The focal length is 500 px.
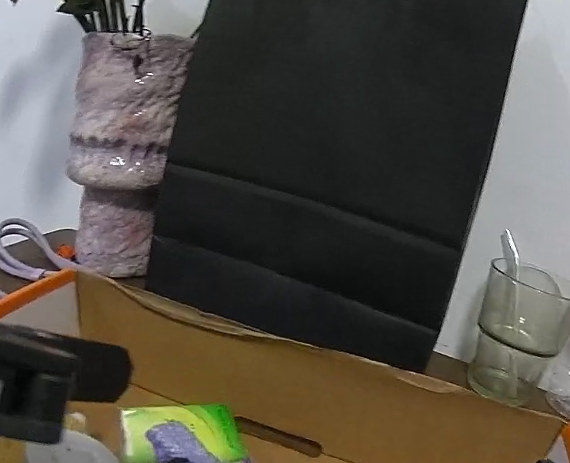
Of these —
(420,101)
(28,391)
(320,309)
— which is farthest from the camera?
(320,309)

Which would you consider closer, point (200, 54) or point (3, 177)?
point (200, 54)

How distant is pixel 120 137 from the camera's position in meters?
0.437

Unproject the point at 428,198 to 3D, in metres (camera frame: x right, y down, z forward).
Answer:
(0.094, -0.023, 0.327)

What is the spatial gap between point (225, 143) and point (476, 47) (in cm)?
19.9

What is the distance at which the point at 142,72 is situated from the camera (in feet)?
1.399

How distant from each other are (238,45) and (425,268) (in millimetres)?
224

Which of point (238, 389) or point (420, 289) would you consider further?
point (420, 289)

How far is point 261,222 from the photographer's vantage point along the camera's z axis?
390mm

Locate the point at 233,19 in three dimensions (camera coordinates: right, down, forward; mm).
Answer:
(-46, -172, 380)

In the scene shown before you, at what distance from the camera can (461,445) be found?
0.816 feet

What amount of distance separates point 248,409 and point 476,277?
24.8cm

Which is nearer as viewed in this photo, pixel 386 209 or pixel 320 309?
pixel 386 209

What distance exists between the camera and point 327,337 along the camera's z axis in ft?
1.228

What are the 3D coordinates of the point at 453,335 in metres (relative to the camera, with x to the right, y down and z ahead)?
(0.156, 0.094, 0.442)

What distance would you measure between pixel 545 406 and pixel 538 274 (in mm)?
118

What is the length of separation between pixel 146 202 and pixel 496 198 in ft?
1.065

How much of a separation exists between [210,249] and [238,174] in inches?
2.58

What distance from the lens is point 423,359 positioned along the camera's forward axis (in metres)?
0.345

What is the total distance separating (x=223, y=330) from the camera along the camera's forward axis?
0.935ft

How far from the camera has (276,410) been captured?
28.6cm

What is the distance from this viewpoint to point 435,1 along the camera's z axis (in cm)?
31.4

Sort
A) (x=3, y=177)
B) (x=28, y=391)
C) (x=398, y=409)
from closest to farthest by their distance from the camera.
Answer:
1. (x=28, y=391)
2. (x=398, y=409)
3. (x=3, y=177)
